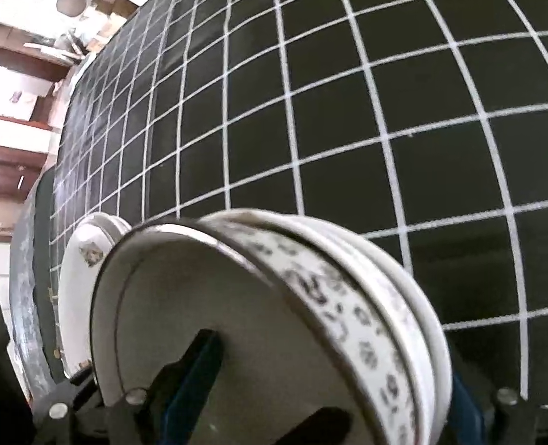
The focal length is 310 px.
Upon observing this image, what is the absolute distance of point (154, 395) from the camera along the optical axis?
3.12 inches

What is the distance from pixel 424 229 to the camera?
0.129m

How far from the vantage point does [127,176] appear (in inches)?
11.40

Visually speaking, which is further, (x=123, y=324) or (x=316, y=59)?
(x=316, y=59)

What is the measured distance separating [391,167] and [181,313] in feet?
0.402

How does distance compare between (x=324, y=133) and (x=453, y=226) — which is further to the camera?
(x=324, y=133)

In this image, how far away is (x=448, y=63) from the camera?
0.419 feet

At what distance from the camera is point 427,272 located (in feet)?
0.410

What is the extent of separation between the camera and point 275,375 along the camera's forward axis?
0.113m

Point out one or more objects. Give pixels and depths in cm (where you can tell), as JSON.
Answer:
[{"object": "tablecloth", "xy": [419, 89], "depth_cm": 13.6}, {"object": "dark patterned band", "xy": [343, 313]}, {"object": "plate", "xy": [89, 252], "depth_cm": 26.3}]

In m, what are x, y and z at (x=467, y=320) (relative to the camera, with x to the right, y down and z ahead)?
(0.086, 0.043, 0.111)

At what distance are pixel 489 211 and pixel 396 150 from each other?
0.179 ft

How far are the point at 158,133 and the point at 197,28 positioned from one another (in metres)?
0.119

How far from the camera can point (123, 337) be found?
13.0 cm

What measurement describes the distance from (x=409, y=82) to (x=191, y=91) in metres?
0.182

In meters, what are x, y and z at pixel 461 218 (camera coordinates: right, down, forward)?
(0.084, -0.003, 0.119)

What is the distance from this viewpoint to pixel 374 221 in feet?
0.470
